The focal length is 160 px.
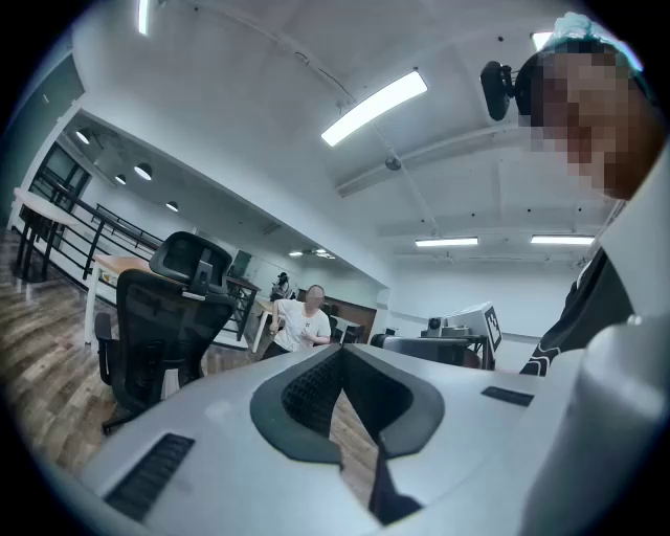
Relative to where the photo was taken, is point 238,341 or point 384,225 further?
point 384,225

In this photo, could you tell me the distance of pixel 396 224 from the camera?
3635 mm

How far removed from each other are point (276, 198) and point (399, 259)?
378.9 centimetres

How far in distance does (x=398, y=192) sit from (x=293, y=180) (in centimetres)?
194.8

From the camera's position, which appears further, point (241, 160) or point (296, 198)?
point (296, 198)

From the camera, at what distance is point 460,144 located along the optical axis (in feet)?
4.561

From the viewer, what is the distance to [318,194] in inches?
116.12

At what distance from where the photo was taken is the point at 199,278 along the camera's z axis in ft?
1.467

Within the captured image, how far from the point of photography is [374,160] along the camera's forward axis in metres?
2.308

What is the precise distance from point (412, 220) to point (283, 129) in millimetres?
3139

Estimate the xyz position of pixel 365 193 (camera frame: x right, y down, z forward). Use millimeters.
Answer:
(576, -1534, 3024)

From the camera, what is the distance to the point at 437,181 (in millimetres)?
2155

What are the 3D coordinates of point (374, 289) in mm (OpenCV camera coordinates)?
(1183, 695, 5008)

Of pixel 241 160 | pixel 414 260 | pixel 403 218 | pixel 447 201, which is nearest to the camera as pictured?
pixel 241 160

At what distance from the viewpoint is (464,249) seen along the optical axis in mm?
3061

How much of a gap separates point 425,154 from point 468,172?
0.753m

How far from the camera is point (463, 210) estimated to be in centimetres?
241.5
